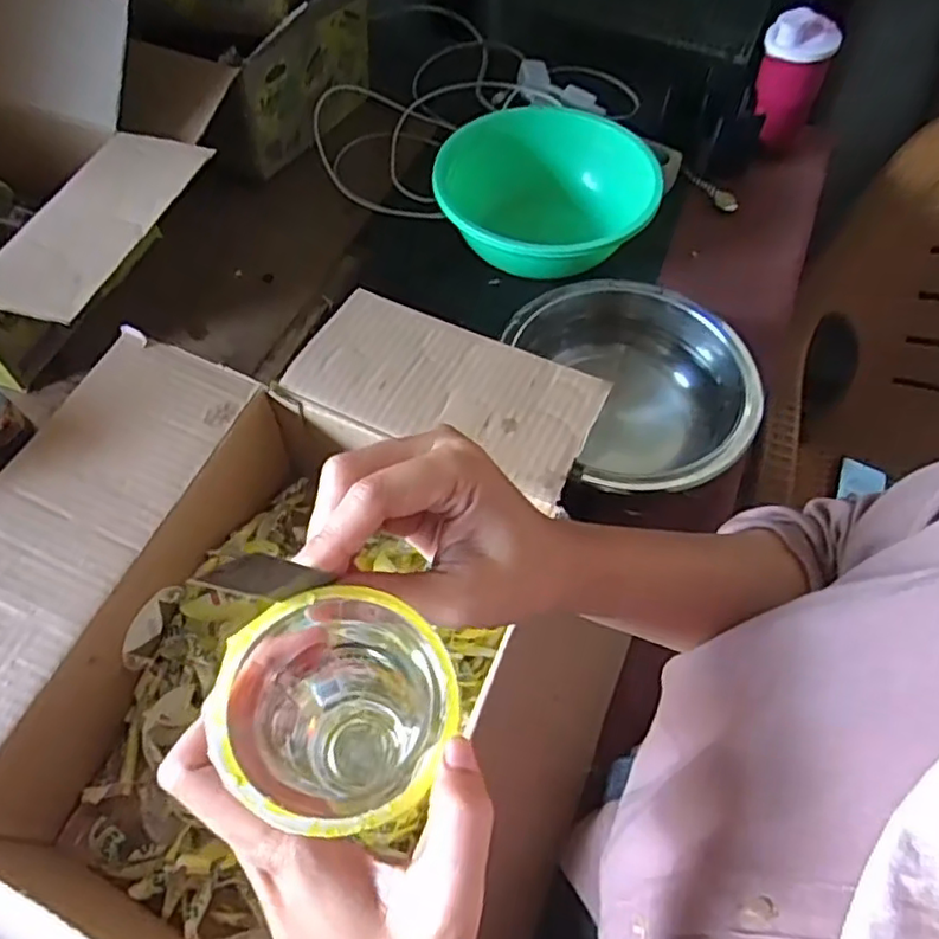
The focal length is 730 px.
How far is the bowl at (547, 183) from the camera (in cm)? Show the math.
Opposite edges: (432, 192), (665, 192)
Actual size ≈ 25.2 cm
Size in the image = 665 - 432 = 233 px
Depth = focal length * actual size / size in the image = 730 * 25.2 / 233 = 79.0 cm
